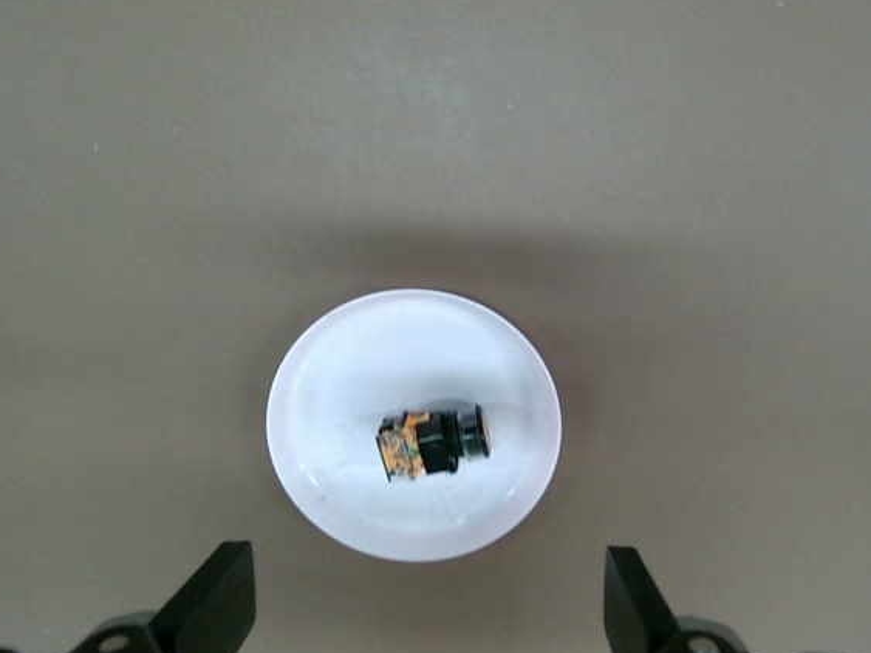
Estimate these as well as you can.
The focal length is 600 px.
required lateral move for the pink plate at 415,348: Left
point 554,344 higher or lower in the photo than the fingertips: Higher
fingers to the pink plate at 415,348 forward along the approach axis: 21.5 cm
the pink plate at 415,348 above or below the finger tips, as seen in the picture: Above
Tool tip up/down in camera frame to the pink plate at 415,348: Up
